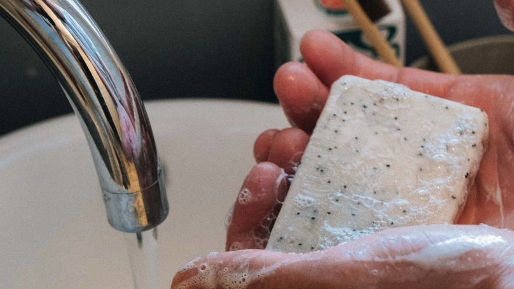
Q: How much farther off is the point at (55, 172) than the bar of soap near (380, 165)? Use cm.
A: How much farther the point at (55, 172) is than the bar of soap near (380, 165) from the camera: 6.0 centimetres.
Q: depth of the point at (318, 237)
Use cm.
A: The camera is separated from the point at (318, 237) by 35.7 centimetres.
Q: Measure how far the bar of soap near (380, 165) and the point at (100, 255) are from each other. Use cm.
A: Taking depth into account, the bar of soap near (380, 165) and the point at (100, 255) are 14.9 centimetres apart.
